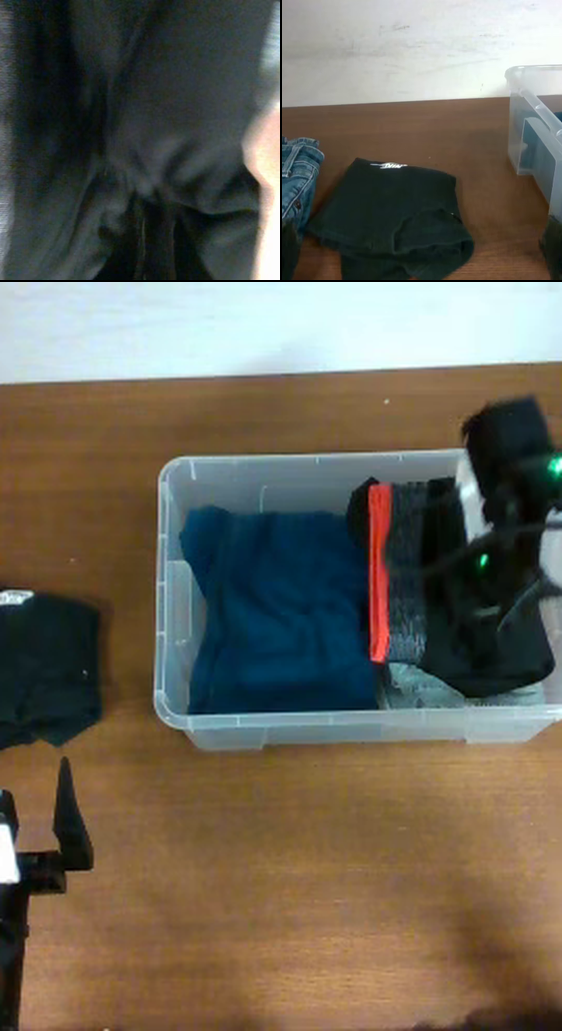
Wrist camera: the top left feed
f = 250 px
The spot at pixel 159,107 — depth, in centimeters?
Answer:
18.9 centimeters
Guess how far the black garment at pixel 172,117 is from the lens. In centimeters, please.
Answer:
19.0 centimeters
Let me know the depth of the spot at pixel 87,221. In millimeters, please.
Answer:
199 millimeters
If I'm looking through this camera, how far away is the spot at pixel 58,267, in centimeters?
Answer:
20.1 centimeters
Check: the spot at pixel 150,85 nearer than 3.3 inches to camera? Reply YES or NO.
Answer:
NO
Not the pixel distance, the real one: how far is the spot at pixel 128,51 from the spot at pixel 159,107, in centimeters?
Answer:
4.7 centimeters
